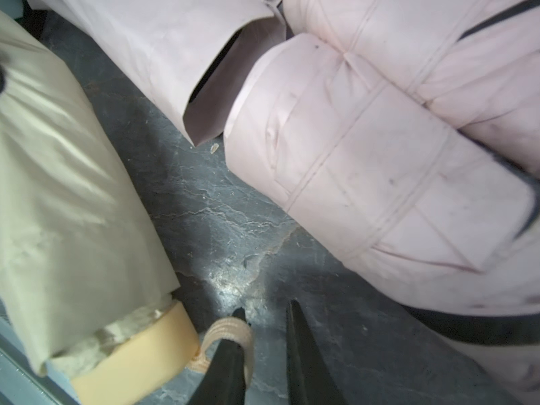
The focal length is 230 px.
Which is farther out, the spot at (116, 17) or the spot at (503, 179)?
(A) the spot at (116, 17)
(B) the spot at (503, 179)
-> (A)
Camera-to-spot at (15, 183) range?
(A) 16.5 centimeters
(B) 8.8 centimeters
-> (B)
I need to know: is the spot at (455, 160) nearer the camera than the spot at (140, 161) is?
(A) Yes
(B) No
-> (A)
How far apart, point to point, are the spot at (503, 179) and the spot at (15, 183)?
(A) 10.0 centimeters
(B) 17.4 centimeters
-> (B)
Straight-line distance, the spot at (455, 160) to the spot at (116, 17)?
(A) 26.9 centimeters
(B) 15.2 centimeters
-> (B)
